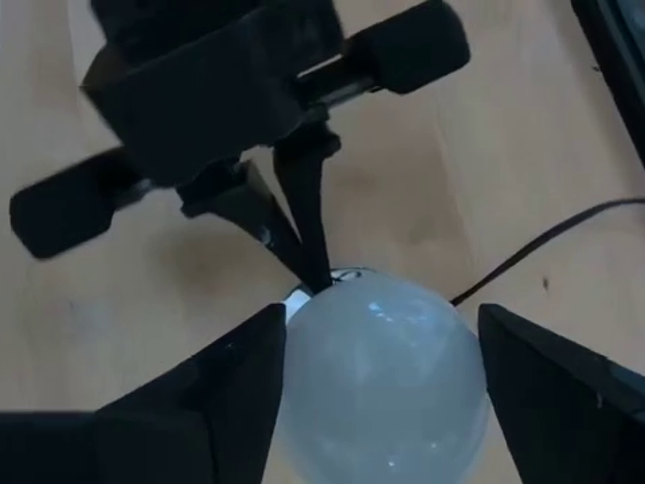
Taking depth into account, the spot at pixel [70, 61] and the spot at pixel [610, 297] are 365 mm apart.
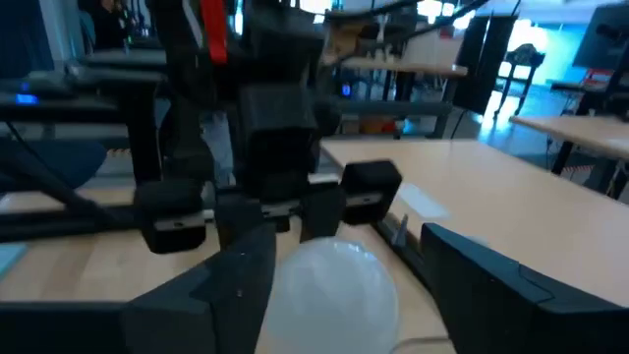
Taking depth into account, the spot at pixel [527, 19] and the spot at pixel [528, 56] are 632 mm apart.
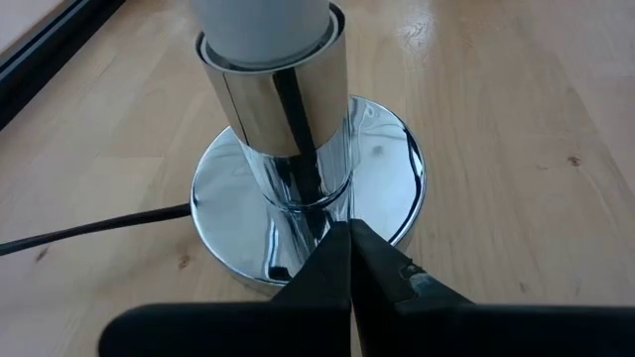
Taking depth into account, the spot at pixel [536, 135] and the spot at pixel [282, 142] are 123 mm apart.
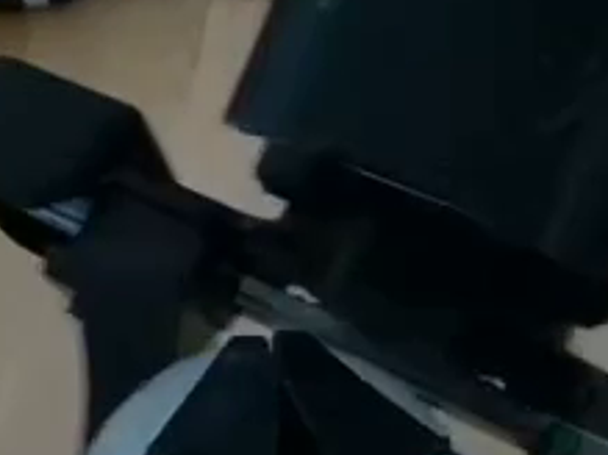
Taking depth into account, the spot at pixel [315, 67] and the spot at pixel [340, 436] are 53 mm apart.
